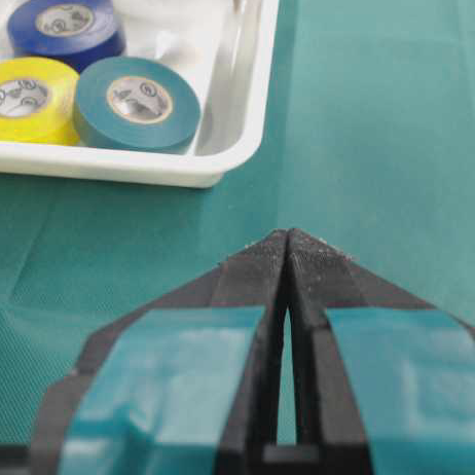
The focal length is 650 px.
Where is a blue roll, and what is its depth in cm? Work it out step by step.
Location: (70, 27)
Edge pixels: (15, 52), (114, 10)
Span in the image = sqrt((114 - 15)^2 + (52 - 10)^2) = 108 px
Actual span: about 6.4 cm
Depth = focal length * actual span / span in the image = 650 * 6.4 / 108 = 38.5 cm
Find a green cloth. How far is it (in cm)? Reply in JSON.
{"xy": [436, 135], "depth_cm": 36.8}
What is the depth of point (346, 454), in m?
0.068
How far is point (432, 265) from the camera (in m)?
0.305
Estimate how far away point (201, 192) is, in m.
0.329
